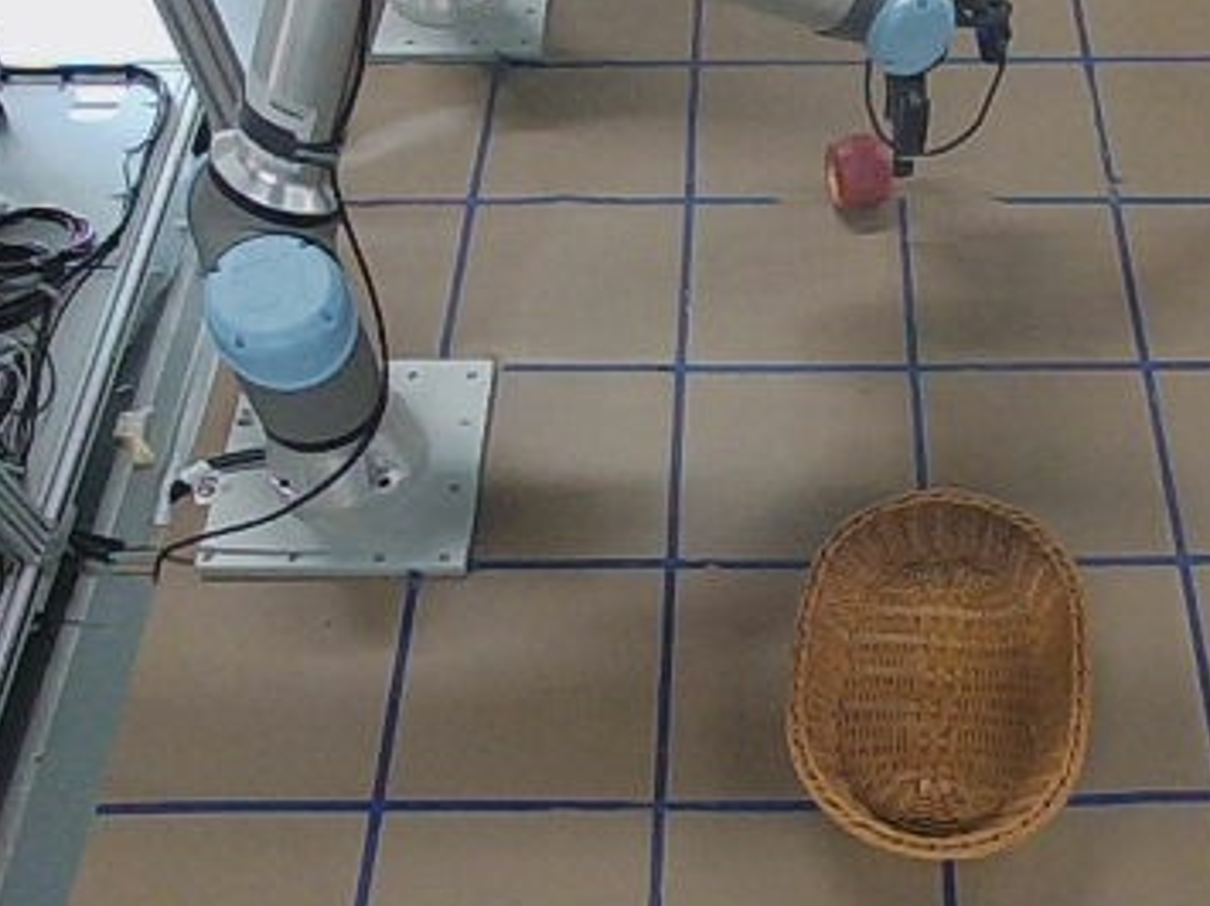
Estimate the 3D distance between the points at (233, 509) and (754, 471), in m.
0.497
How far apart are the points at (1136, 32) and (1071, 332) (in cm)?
51.7
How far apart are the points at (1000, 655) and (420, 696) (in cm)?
51.4
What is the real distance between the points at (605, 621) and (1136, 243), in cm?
72.8
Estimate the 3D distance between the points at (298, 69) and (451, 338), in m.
0.353
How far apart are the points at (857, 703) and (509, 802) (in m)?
0.308
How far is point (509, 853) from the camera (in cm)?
104.4
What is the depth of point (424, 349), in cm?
130.9
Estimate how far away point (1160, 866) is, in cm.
103.3
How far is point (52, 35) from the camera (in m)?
2.804
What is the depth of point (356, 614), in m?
1.155
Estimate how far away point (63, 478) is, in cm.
205.6
